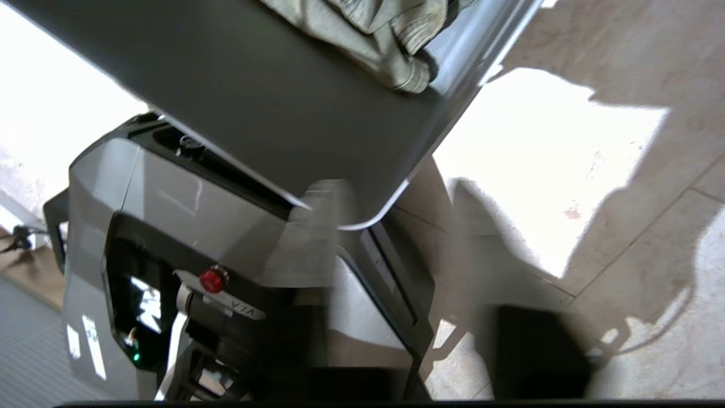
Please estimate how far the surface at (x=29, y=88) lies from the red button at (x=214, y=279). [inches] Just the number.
29
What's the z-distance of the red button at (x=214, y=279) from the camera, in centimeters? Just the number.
37
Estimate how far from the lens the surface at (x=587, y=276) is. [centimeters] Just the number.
50
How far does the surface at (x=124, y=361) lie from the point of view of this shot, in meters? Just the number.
0.57
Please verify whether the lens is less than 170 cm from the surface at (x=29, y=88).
Yes.
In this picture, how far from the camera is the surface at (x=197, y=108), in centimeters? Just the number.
25
